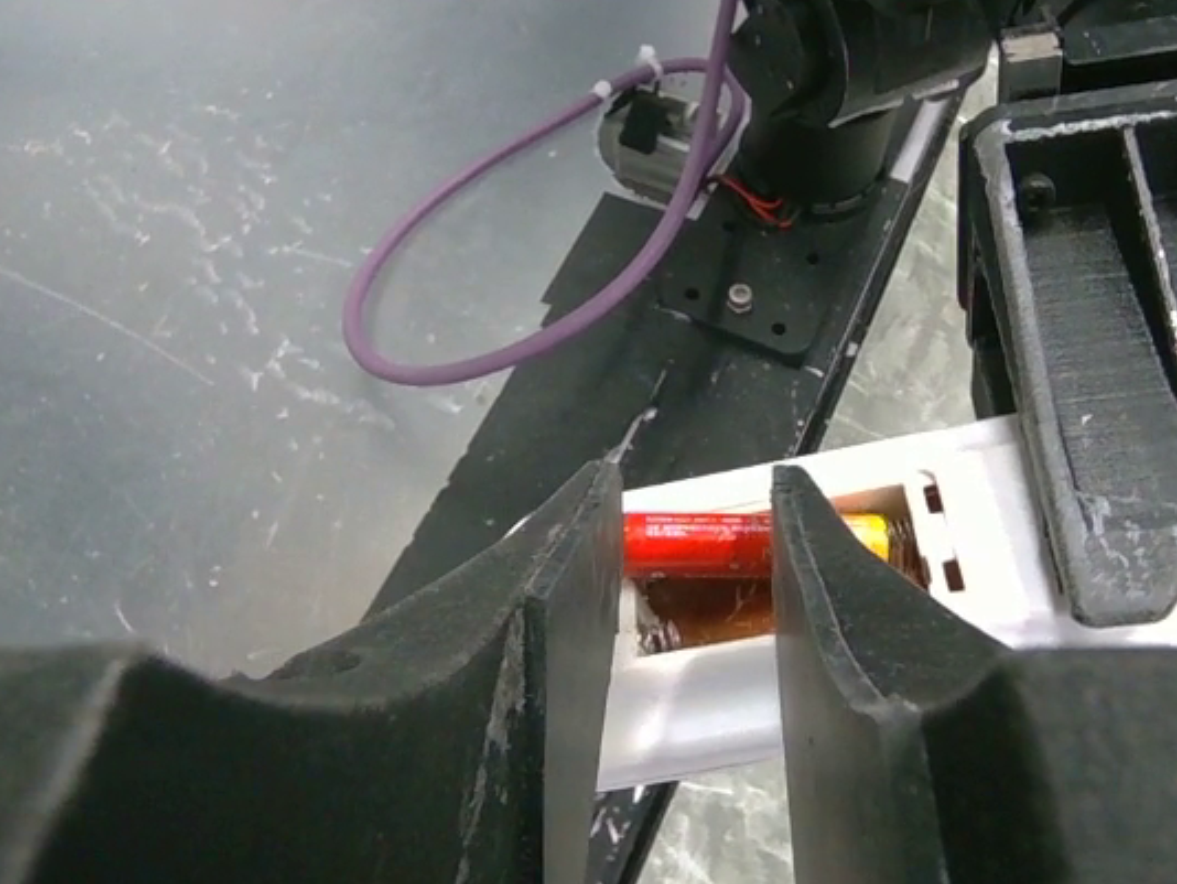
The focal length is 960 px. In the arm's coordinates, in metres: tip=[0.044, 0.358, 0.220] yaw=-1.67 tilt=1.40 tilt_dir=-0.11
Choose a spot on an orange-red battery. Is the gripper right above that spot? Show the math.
Orange-red battery: at (682, 543)
Going straight down, the gripper lands at: (691, 503)
Offset right in the picture: about -0.001 m
Offset up in the picture: about -0.008 m
Picture right, in the arm's axes = (cos(yaw), sin(yaw)) = (cos(-1.67), sin(-1.67)) = (-0.099, -0.995)
Picture up, in the arm's axes = (-sin(yaw), cos(yaw)) = (0.995, -0.099)
Move = offset right * picture right + offset up * picture up = -0.001 * (-0.099, -0.995) + (-0.008) * (0.995, -0.099) = (-0.008, 0.002) m
New position = tip + move = (0.044, 0.358) + (-0.008, 0.002) = (0.036, 0.360) m
Length of the move = sqrt((-0.008)^2 + 0.002^2) = 0.008 m
Lined up (within 0.02 m)? 0.008 < 0.02, so yes
